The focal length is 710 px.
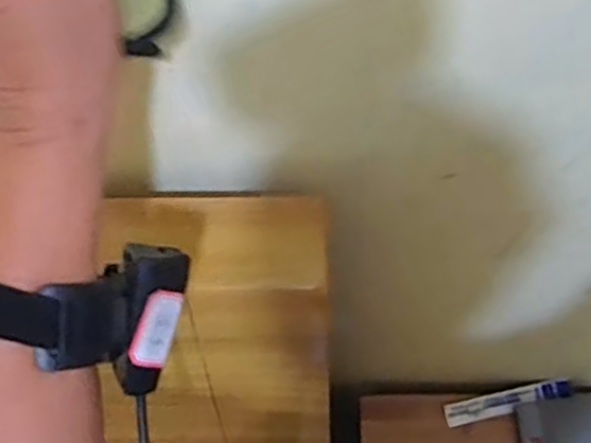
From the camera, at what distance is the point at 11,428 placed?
30.0 cm

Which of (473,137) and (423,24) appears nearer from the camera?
(423,24)

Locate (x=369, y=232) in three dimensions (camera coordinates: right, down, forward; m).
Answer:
(0.064, 0.009, 0.609)

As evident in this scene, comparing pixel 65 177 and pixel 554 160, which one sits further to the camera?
pixel 554 160

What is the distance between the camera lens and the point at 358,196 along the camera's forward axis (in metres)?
0.554

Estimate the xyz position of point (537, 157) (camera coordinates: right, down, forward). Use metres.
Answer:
(0.174, -0.047, 0.507)

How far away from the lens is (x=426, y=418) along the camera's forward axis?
97.4 cm

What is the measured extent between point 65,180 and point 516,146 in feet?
1.056

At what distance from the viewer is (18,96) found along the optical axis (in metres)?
0.289

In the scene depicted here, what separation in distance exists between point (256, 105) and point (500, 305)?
39.9 cm

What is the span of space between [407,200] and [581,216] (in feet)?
0.486

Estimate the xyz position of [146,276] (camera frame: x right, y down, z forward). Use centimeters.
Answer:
(-7.1, 2.6, 34.4)

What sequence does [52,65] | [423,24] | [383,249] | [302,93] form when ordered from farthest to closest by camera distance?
[383,249] > [302,93] > [423,24] > [52,65]

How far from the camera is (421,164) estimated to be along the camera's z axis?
1.697ft

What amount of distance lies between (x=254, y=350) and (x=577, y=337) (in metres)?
0.561

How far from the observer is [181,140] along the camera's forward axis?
498 millimetres

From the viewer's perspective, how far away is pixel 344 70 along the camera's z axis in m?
0.422

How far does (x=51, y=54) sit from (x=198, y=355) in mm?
319

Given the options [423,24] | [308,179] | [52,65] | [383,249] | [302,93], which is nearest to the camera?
[52,65]

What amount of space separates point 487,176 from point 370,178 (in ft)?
0.288

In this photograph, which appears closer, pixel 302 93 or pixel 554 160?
pixel 302 93

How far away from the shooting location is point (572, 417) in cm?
94.8

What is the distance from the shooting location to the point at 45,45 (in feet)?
0.904
